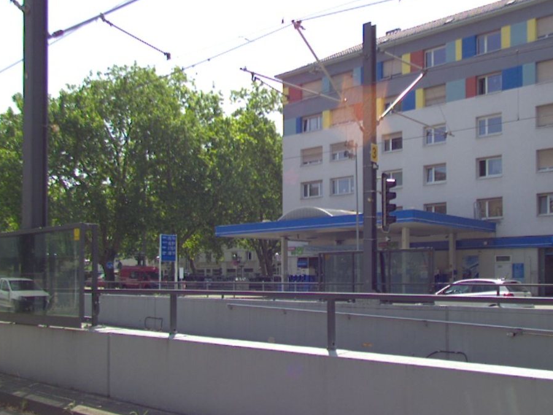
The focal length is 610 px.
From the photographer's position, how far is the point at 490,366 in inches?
458

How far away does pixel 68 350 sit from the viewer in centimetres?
708

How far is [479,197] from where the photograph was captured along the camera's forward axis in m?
42.4

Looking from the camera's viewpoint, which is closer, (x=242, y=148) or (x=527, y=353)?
(x=527, y=353)

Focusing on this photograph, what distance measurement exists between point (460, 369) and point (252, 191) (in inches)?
2373

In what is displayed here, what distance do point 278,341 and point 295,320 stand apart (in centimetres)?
75

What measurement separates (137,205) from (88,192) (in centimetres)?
556

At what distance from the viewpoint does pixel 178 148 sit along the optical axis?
178ft

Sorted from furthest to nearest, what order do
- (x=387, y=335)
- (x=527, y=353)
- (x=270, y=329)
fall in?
(x=270, y=329)
(x=387, y=335)
(x=527, y=353)

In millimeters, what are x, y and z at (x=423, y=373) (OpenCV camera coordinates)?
(2985, 3254, 12101)

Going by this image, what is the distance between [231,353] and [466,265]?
101 ft

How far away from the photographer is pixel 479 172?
4310cm

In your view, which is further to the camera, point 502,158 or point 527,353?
point 502,158

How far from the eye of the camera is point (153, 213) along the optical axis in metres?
59.3

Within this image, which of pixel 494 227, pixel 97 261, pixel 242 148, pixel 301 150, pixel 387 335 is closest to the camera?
pixel 97 261

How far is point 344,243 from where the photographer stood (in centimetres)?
4966

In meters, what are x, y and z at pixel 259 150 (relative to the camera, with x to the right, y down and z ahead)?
(-1.79, -5.77, 65.12)

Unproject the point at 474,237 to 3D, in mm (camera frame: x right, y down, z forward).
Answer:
(13552, 2019, 41589)

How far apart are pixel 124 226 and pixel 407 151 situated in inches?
1054

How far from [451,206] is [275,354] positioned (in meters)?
31.9

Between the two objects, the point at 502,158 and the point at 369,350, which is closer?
the point at 369,350

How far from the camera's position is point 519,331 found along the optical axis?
1141 cm

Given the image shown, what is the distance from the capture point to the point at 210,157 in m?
60.6
